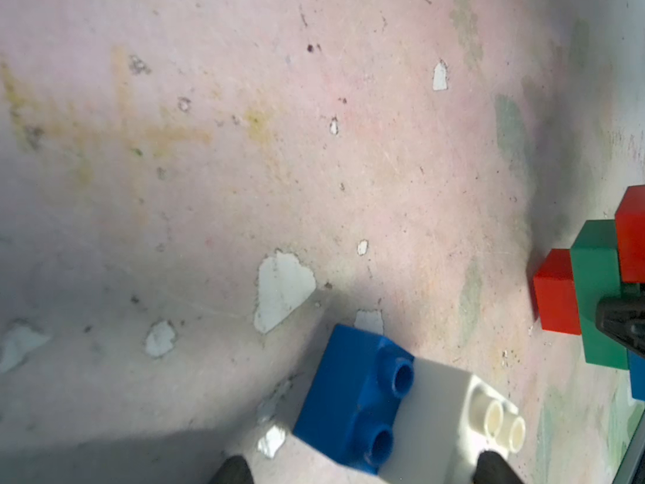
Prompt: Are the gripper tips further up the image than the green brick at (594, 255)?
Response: no

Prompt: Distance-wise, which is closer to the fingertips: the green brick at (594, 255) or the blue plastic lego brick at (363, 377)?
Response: blue plastic lego brick

